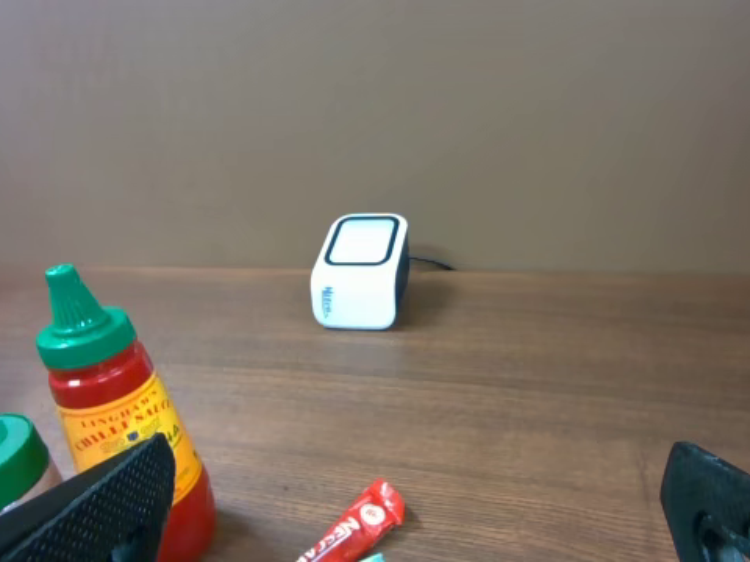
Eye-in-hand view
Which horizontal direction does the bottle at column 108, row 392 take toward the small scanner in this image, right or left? right
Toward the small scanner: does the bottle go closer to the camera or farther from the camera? farther
